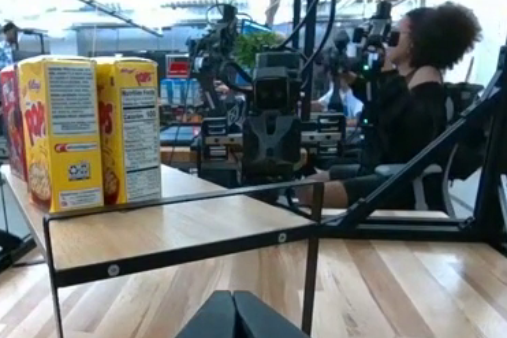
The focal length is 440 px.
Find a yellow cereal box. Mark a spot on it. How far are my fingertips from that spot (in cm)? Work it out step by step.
Where the fingertips would meet: pixel (236, 312), depth ≈ 11.0 cm
Yellow cereal box: pixel (58, 78), depth ≈ 32.3 cm
Forward = object depth - fingertip depth = 32.3 - 11.0 = 21.3 cm
Right of the fingertips ≈ -11.1 cm
Down from the fingertips ≈ -13.3 cm
Total distance = √(forward² + right² + down²) = √(21.3² + (-11.1)² + (-13.3)²) = 27.5 cm
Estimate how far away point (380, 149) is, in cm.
192.2
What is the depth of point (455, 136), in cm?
67.3
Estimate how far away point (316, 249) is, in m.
0.343
